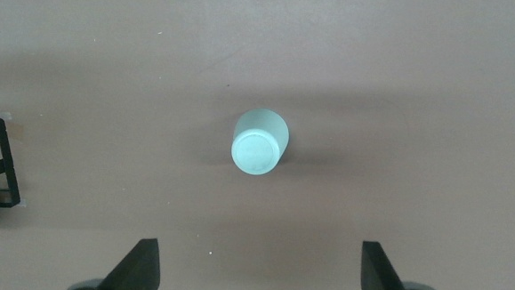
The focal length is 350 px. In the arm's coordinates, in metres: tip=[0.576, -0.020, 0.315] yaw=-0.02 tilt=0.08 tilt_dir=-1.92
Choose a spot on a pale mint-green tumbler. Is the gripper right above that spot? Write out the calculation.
Pale mint-green tumbler: pixel (259, 141)
Going straight down, the gripper lands at: (282, 127)
Offset right in the picture ~ -0.025 m
Offset up in the picture ~ -0.005 m
Picture right, in the arm's axes = (cos(yaw), sin(yaw)) = (cos(-0.02), sin(-0.02)) = (1.000, -0.020)
Picture up, in the arm's axes = (-sin(yaw), cos(yaw)) = (0.020, 1.000)
Move = offset right * picture right + offset up * picture up = -0.025 * (1.000, -0.020) + (-0.005) * (0.020, 1.000) = (-0.025, -0.005) m
Target = tip + move = (0.576, -0.020) + (-0.025, -0.005) = (0.551, -0.025) m
Length of the move = sqrt((-0.025)**2 + (-0.005)**2) = 0.025 m
Lined up (within 0.02 m)? 0.025 >= 0.02, so no
